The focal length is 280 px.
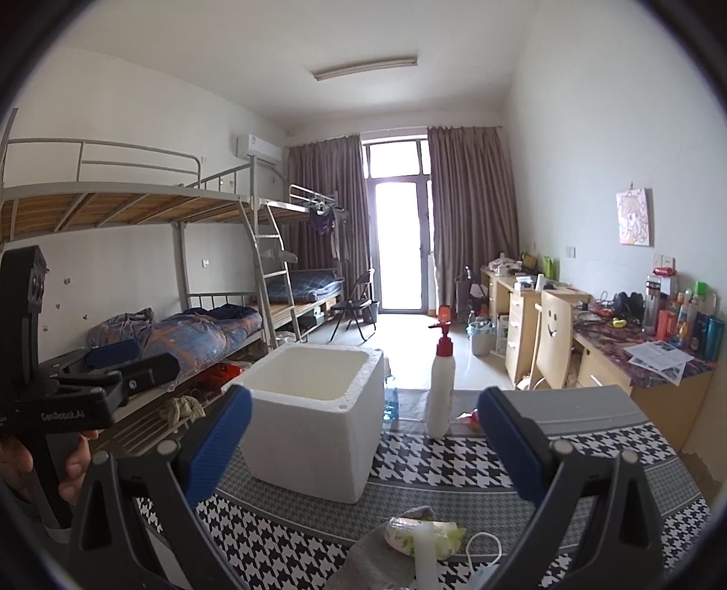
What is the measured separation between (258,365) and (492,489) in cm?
37.7

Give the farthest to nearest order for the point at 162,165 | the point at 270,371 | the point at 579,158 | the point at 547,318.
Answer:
the point at 162,165 > the point at 579,158 > the point at 547,318 > the point at 270,371

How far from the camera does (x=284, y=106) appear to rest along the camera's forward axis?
299.8 centimetres

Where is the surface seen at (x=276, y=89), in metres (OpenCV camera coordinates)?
(-1.081, -2.729, 2.517)

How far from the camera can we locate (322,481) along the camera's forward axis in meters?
0.297

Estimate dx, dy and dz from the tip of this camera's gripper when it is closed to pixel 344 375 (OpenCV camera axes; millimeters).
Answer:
(-32, 66, 297)

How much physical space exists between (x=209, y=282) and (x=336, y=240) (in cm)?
173.2

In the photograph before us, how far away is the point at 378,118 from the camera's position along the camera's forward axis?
11.235 ft

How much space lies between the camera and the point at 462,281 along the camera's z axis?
10.432 feet

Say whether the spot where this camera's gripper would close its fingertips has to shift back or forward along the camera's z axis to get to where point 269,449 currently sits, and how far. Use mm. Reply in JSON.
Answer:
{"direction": "forward", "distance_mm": 176}

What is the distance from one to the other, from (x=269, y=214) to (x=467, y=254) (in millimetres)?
2607

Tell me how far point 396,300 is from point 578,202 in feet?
9.562

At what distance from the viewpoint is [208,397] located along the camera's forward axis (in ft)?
5.440

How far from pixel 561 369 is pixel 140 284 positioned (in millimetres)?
2940

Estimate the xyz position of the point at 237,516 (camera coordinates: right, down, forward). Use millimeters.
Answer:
(-167, 274, 262)

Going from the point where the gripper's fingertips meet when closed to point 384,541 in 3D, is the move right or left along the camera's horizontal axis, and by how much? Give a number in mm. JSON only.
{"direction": "right", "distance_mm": 22}

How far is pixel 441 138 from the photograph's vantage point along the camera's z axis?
3.268 m

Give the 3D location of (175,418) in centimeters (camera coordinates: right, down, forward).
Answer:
(-116.8, 67.5, 133.8)

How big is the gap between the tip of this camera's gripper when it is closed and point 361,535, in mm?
261

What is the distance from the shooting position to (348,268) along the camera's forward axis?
396.5 cm

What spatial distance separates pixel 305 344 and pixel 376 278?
3656mm

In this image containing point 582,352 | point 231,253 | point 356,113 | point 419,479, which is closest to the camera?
point 419,479

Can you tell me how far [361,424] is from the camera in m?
0.304

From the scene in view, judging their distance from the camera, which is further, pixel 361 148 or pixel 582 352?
pixel 361 148

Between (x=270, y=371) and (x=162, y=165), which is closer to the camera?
(x=270, y=371)

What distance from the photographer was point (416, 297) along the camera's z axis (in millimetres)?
4025

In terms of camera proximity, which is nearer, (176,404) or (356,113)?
(176,404)
